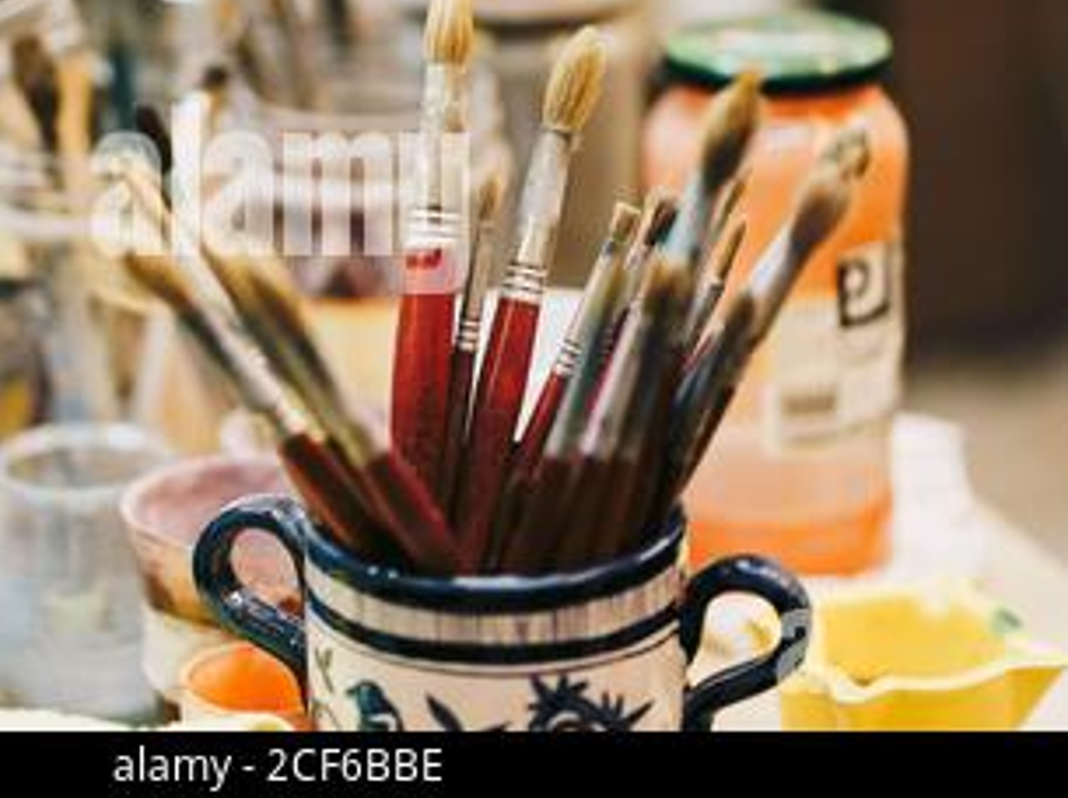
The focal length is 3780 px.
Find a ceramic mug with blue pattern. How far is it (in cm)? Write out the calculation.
Pixel: (495, 638)
Edge pixels: (208, 603), (803, 652)
Size in the image = √((803 - 208)² + (652 - 603)²) = 597 px
True size ≈ 11.8 cm
Distance = focal length · true size / size in the image = 3780 · 11.8 / 597 = 74.7 cm
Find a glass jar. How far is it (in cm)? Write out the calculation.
Pixel: (835, 306)
Edge pixels: (786, 19), (814, 572)
Size in the image = √((814 - 786)² + (572 - 19)²) = 554 px
True size ≈ 13.5 cm
Distance = focal length · true size / size in the image = 3780 · 13.5 / 554 = 92.1 cm
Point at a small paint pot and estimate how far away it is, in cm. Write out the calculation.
Pixel: (71, 572)
Edge pixels: (68, 425), (71, 712)
Size in the image = √((71 - 68)² + (712 - 425)²) = 287 px
True size ≈ 6.7 cm
Distance = focal length · true size / size in the image = 3780 · 6.7 / 287 = 88.2 cm
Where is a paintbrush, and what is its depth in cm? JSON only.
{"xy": [432, 236], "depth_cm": 76.1}
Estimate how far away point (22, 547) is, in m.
0.882
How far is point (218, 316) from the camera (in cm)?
75.0
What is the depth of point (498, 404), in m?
0.761
